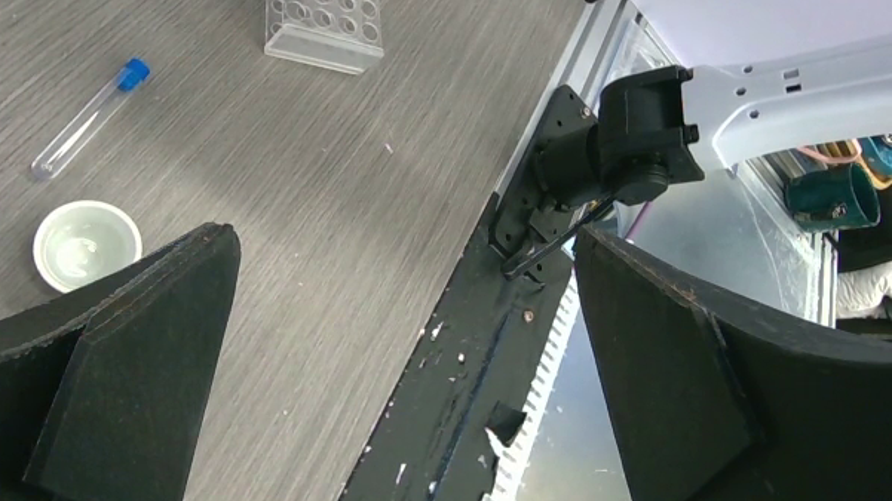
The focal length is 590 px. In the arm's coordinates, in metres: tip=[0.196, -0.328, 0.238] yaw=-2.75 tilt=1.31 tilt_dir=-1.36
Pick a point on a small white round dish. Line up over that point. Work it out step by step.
Small white round dish: at (88, 237)
Spot straight below the gripper: (180, 322)
Gap right in the image ~ -0.055 m
Gap up in the image ~ 0.035 m
Image right, in the arm's axes = (cos(yaw), sin(yaw)) = (cos(-2.75), sin(-2.75)) = (-0.924, -0.382)
Image up, in the arm's axes = (-sin(yaw), cos(yaw)) = (0.382, -0.924)
Move = gap right * image right + gap up * image up = -0.055 * (-0.924, -0.382) + 0.035 * (0.382, -0.924) = (0.064, -0.011) m
Goal = tip + move = (0.196, -0.328) + (0.064, -0.011) = (0.260, -0.339) m
Distance to move = sqrt(0.064**2 + (-0.011)**2) = 0.065 m
Lined up before moving (within 0.02 m)? 0.065 >= 0.02, so no
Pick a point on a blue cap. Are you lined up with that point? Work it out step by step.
Blue cap: at (135, 73)
Spot straight below the gripper: (180, 322)
Gap right in the image ~ -0.048 m
Gap up in the image ~ 0.132 m
Image right, in the arm's axes = (cos(yaw), sin(yaw)) = (cos(-2.75), sin(-2.75)) = (-0.924, -0.382)
Image up, in the arm's axes = (-sin(yaw), cos(yaw)) = (0.382, -0.924)
Move = gap right * image right + gap up * image up = -0.048 * (-0.924, -0.382) + 0.132 * (0.382, -0.924) = (0.095, -0.104) m
Goal = tip + move = (0.196, -0.328) + (0.095, -0.104) = (0.291, -0.432) m
Distance to move = sqrt(0.095**2 + (-0.104)**2) = 0.141 m
Lined up (within 0.02 m)? 0.141 >= 0.02, so no
